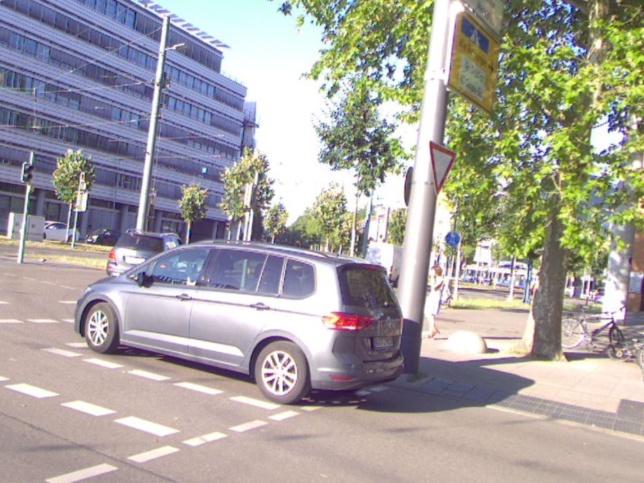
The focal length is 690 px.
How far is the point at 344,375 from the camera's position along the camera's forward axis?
275 inches

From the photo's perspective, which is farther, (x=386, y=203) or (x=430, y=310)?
(x=386, y=203)

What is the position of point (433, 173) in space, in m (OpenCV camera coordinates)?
(1.58, -0.95, 10.22)

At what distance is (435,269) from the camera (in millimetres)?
15324

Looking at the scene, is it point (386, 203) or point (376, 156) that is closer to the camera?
point (376, 156)

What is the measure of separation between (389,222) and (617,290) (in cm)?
2907

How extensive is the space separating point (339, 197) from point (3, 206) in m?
33.1

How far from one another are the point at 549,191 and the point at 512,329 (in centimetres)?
934

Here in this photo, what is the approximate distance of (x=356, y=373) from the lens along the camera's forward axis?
7015 millimetres

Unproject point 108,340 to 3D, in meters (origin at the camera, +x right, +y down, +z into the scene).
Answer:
(-2.74, 1.22, 8.53)

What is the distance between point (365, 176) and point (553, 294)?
1122 cm

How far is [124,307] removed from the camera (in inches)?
328

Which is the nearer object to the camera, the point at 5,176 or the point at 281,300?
the point at 281,300

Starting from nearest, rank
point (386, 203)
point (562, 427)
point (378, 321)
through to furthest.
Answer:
1. point (378, 321)
2. point (562, 427)
3. point (386, 203)

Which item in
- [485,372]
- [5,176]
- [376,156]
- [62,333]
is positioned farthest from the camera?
[5,176]

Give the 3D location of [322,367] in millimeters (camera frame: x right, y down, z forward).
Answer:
(-5, 1257, 7117)

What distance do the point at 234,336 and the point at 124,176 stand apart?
68.1 meters

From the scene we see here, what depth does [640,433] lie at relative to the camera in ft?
28.9

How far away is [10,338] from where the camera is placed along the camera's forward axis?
873 cm

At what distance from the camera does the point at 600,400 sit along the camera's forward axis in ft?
33.8

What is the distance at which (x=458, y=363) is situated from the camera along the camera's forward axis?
12.2m

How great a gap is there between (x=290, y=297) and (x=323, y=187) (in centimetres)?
3992

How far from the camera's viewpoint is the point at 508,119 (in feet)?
41.7
